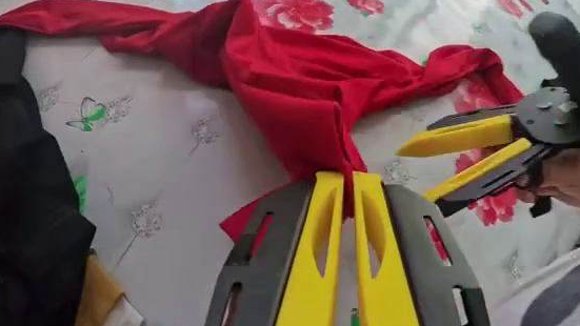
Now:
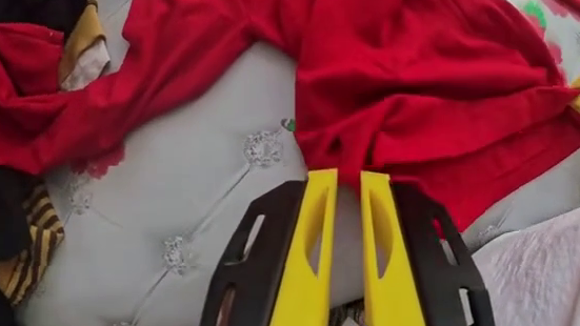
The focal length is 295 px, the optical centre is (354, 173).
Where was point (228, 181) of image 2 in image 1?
out of view
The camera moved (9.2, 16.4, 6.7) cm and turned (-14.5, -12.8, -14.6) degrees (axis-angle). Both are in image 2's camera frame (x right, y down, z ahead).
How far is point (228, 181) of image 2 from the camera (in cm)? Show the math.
Same point in image 1: out of view, so can't triangulate
Estimated depth ≈ 28.9 cm
